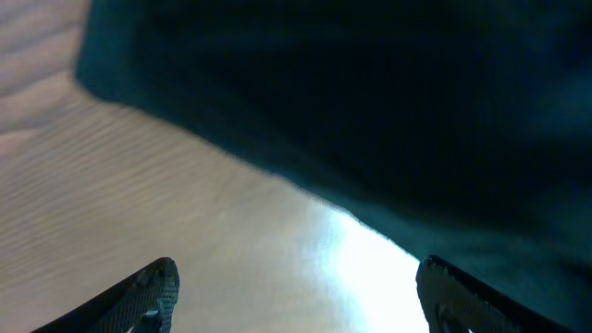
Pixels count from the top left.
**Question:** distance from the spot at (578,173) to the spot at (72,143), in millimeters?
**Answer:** 238 mm

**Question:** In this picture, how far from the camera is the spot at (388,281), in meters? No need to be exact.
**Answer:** 0.15 m

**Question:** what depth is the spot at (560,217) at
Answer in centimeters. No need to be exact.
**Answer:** 13 cm

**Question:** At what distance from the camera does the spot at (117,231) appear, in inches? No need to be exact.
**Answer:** 7 in

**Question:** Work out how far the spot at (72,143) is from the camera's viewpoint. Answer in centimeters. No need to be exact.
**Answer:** 16 cm

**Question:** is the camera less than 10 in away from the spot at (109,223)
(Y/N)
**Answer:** Y

